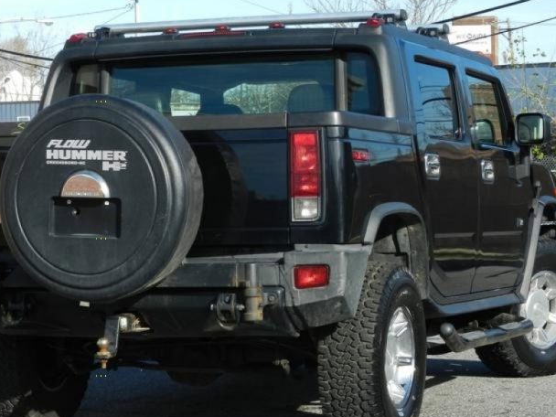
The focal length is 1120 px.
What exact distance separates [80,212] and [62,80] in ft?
5.74

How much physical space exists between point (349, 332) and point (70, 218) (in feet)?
4.74

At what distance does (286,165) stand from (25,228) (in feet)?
4.17

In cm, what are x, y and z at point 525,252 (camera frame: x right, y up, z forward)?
(175, -31, 790)

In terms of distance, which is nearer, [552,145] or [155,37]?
[155,37]

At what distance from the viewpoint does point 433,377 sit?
8.23 meters

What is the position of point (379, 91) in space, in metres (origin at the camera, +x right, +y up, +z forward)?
(0.56, 0.64, 6.13)

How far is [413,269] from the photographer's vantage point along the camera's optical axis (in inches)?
245

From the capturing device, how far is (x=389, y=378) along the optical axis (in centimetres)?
576

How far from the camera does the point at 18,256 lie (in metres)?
5.28

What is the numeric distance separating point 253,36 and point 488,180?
1956 mm

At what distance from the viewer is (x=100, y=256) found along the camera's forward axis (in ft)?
16.9

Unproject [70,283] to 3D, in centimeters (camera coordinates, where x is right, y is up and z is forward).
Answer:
(-96, -35, 518)

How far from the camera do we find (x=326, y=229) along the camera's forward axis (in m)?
5.26

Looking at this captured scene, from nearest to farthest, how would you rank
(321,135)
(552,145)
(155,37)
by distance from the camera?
1. (321,135)
2. (155,37)
3. (552,145)

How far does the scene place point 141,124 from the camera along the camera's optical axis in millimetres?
5101

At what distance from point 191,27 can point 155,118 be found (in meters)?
1.69

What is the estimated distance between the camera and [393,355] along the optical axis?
585 centimetres

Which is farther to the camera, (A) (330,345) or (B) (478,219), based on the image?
(B) (478,219)

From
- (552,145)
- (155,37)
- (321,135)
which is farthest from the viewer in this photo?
(552,145)

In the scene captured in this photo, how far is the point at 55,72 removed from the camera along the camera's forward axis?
6728mm

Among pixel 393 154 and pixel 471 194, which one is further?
pixel 471 194

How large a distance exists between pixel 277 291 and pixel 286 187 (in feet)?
1.70
